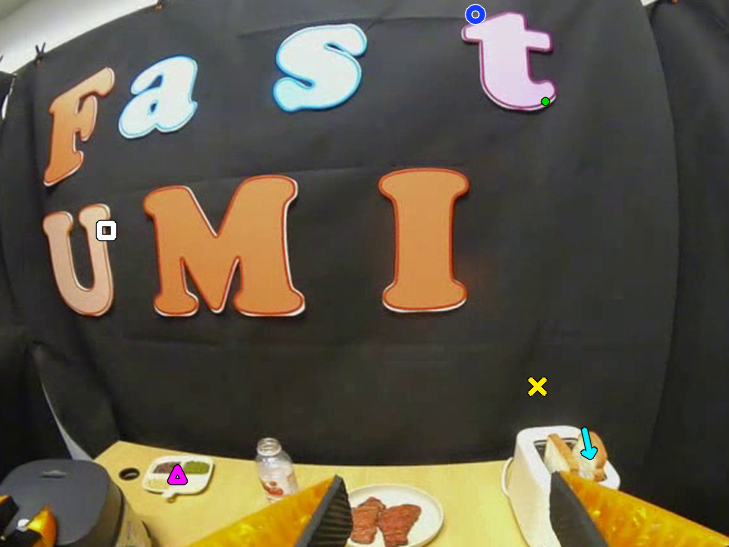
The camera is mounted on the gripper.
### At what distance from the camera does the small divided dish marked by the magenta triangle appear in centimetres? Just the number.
76.6

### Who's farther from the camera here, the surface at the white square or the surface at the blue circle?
surface at the white square

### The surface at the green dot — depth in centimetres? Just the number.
70.4

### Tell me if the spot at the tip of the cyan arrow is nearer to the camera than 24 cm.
No.

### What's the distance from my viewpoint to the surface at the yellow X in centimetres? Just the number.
78.2

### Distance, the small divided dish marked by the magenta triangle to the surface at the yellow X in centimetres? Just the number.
84.2

